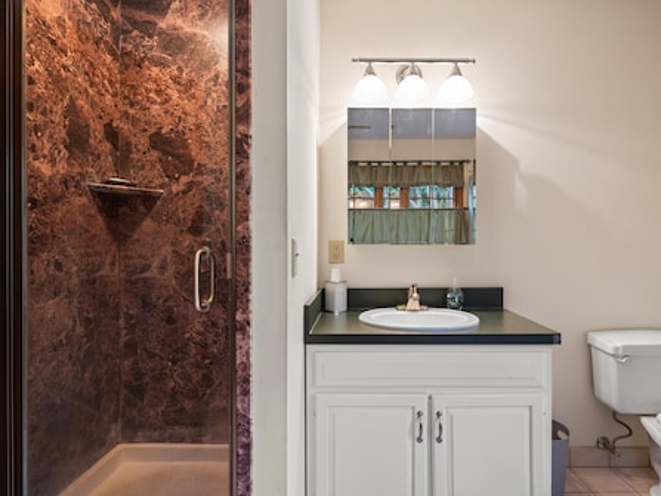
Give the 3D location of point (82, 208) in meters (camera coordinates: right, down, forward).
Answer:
(-0.93, -0.15, 1.74)

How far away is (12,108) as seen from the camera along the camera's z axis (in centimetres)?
152

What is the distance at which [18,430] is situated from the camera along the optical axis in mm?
1533

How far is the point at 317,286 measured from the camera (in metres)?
2.21

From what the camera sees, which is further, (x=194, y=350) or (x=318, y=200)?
(x=318, y=200)

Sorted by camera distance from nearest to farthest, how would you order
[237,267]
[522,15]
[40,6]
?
[237,267] → [40,6] → [522,15]

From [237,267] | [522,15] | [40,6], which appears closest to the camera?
[237,267]

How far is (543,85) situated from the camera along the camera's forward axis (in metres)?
2.22

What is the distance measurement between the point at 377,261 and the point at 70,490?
5.08ft

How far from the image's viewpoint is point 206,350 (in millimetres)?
1654

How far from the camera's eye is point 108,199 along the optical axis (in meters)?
1.76

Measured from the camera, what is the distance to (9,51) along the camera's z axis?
4.97ft

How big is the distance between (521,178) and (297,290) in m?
1.37

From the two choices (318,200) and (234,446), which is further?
(318,200)

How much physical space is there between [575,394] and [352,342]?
4.44ft

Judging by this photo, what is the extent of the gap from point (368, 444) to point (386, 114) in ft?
4.88

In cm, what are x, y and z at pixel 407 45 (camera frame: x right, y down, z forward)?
(39, -102, 225)

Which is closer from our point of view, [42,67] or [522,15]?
[42,67]

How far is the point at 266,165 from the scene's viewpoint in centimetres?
132

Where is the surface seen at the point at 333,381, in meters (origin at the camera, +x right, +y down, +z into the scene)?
(0.01, 0.50, 1.68)

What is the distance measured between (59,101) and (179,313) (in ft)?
2.88

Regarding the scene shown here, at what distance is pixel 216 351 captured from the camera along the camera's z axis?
1.62 metres

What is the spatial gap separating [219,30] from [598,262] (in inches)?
80.1
